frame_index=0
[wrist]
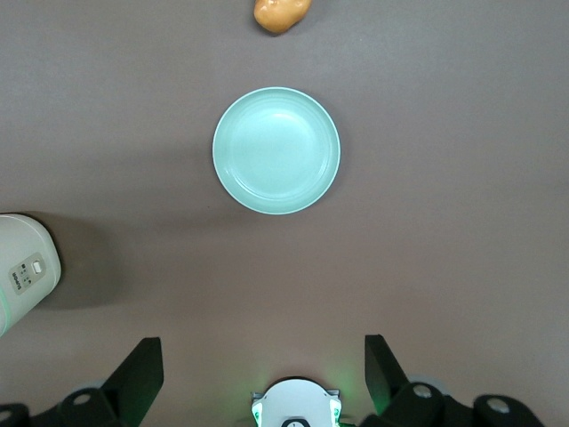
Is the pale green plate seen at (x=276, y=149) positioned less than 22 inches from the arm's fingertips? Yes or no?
Yes.
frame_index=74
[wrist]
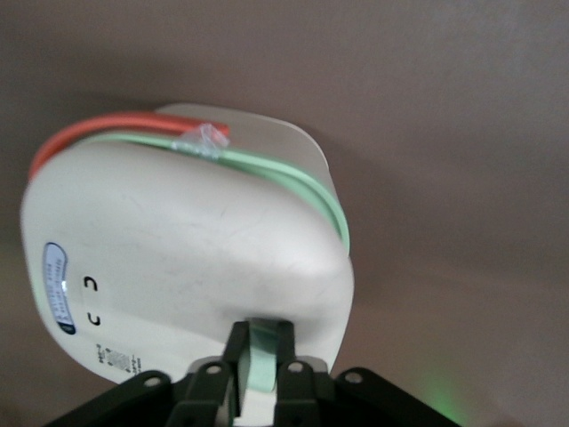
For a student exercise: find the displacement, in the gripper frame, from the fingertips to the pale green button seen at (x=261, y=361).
Left: 0.1 inches, down: 0.5 inches and back: 0.1 inches.
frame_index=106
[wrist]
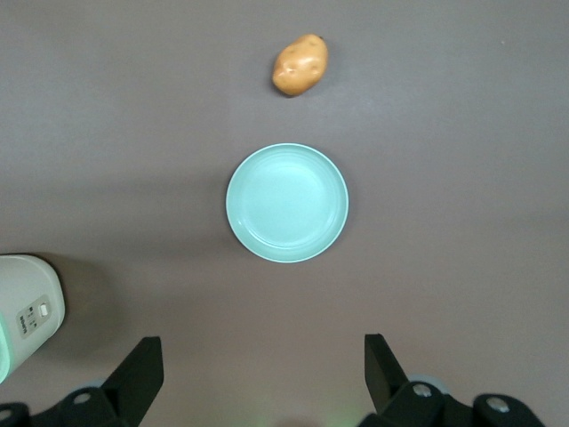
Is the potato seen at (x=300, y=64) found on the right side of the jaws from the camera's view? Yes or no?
Yes.
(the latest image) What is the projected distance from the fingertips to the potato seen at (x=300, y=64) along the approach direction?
14.3 inches.
